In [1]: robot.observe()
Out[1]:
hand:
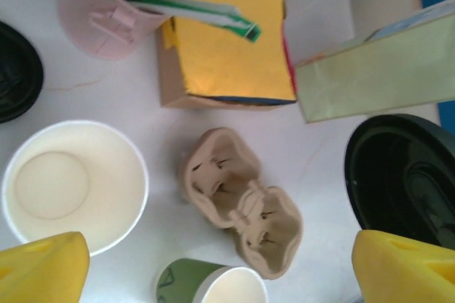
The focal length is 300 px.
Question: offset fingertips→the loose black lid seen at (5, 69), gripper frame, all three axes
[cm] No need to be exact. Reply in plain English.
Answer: 19 centimeters to the left, 1 centimeter up and 18 centimeters forward in the hand's frame.

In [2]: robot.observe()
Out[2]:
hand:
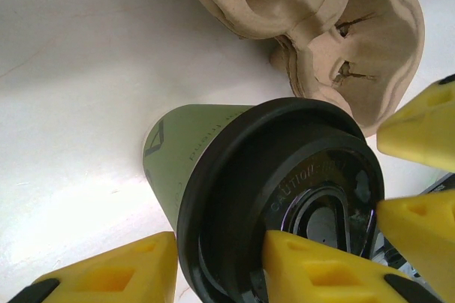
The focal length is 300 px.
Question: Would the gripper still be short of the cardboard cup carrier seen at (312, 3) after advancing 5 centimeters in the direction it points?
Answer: Yep.

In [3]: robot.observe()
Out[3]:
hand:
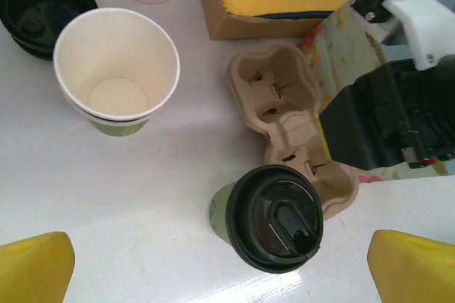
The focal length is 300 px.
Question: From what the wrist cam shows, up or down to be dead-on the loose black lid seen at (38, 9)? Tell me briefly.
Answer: Needs to go up.

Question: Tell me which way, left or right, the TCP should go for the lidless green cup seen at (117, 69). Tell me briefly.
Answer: left

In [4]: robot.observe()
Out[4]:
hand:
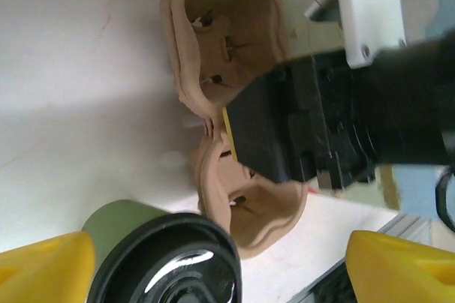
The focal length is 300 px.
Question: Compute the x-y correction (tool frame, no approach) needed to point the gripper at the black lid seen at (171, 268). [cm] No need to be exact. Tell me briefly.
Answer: 2 centimeters to the left and 5 centimeters down.

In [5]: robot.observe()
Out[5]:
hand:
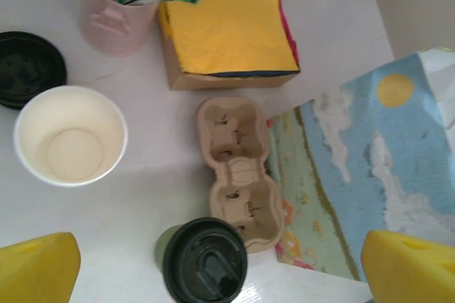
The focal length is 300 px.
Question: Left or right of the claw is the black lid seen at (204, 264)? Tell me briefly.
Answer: Left for the black lid seen at (204, 264).

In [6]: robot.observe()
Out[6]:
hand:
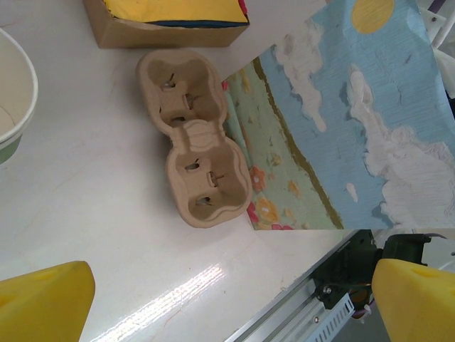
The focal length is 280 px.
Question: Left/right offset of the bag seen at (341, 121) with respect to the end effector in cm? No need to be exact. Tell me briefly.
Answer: Roughly 10 centimeters to the right.

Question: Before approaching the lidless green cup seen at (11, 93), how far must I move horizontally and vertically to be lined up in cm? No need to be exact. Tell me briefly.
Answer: You'd go 17 centimeters to the left and 3 centimeters up.

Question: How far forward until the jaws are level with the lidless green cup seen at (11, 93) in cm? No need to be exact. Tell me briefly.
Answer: 15 centimeters from the fingertips.

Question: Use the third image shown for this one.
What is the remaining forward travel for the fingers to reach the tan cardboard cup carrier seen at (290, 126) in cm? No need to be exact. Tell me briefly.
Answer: About 24 centimeters along the axis.

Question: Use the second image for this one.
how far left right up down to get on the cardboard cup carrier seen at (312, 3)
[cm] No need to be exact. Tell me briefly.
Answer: Shift 5 centimeters to the right and 7 centimeters up.

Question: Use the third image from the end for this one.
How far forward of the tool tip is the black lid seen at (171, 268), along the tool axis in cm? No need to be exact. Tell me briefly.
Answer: Around 3 centimeters forward.

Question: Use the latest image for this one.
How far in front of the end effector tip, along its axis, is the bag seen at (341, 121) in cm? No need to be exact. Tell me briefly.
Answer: 17 centimeters more.

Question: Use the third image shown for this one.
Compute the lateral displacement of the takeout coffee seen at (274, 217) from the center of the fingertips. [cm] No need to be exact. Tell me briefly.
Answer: Best guess: 5 centimeters to the right.

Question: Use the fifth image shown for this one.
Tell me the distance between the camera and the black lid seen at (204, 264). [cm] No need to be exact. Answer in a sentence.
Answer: The camera is 28 centimeters from the black lid seen at (204, 264).

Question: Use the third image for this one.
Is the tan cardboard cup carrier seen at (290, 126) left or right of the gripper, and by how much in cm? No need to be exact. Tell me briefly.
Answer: Just about 8 centimeters to the right.

